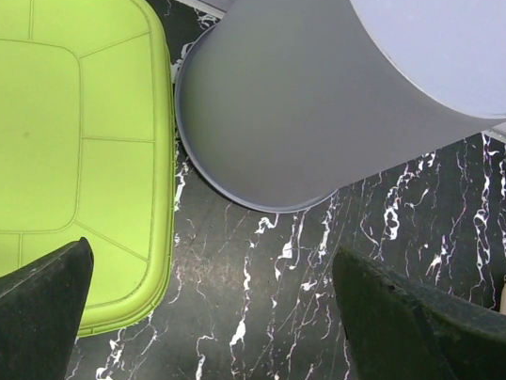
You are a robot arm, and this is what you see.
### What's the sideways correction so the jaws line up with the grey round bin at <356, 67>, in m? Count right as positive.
0.082

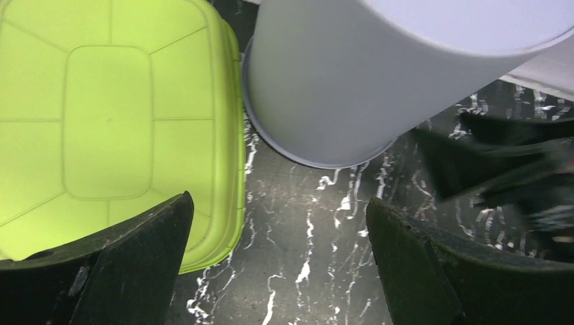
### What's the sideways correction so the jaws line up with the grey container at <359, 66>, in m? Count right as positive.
0.049

